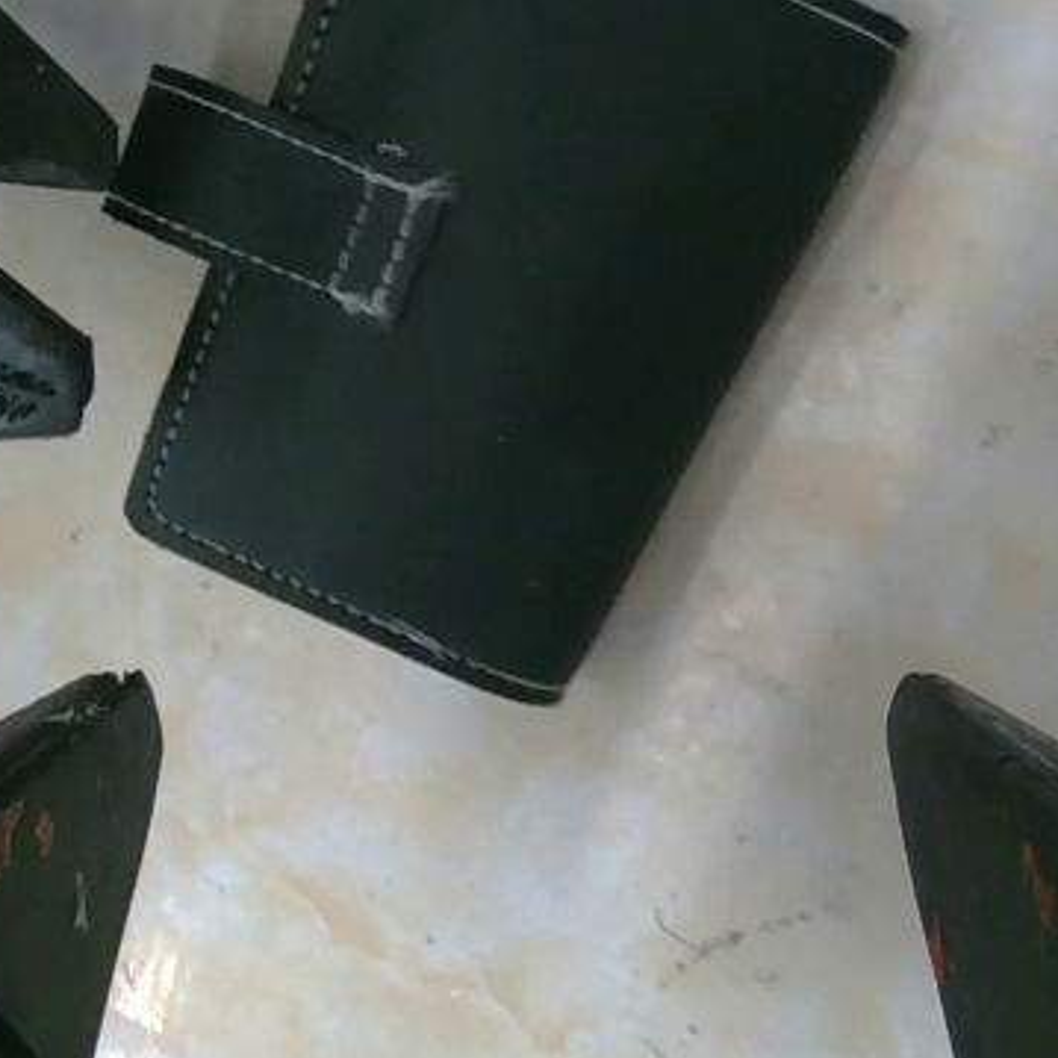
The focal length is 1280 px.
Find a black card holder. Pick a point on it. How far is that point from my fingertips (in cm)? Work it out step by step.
Where the fingertips would meet: pixel (512, 700), depth ≈ 14.9 cm
Black card holder: pixel (505, 219), depth ≈ 16.8 cm
Forward = object depth - fingertip depth = 16.8 - 14.9 = 1.9 cm
Right of the fingertips ≈ -0.1 cm
Down from the fingertips ≈ -6.1 cm
Straight-line distance = sqrt(forward^2 + right^2 + down^2) = sqrt(1.9^2 + (-0.1)^2 + (-6.1)^2) = 6.4 cm
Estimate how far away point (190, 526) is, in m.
0.186
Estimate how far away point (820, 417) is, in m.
0.184
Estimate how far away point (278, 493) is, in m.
0.183
